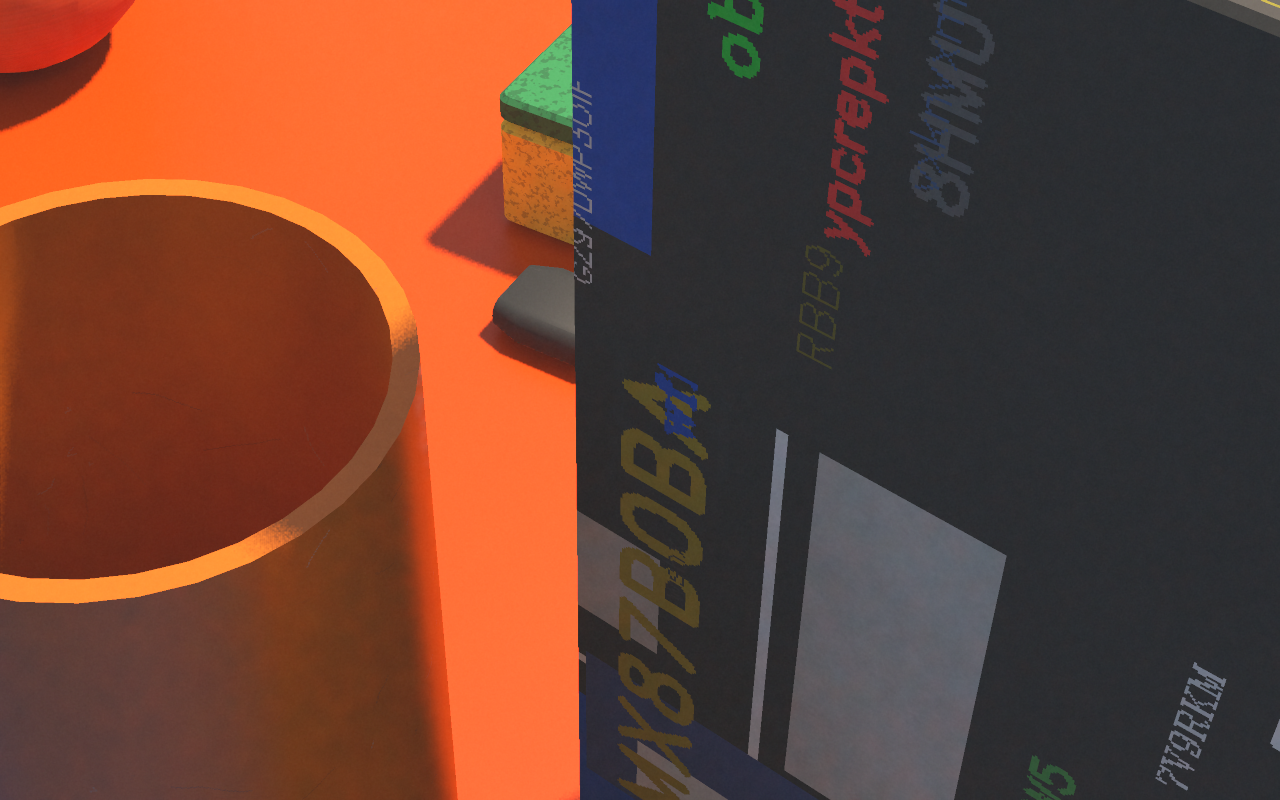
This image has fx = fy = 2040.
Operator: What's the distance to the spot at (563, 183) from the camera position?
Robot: 39.8 cm.
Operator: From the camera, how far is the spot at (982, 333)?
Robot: The depth is 18.8 cm.
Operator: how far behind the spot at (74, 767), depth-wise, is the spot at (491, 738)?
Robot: Close to 10.8 cm.
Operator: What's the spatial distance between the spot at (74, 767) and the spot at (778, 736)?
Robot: ~8.4 cm
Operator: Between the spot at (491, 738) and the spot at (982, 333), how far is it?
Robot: Straight line: 16.0 cm.
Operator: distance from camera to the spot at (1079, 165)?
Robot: It's about 16.9 cm away.
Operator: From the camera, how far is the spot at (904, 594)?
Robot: The camera is 21.7 cm from the spot at (904, 594).
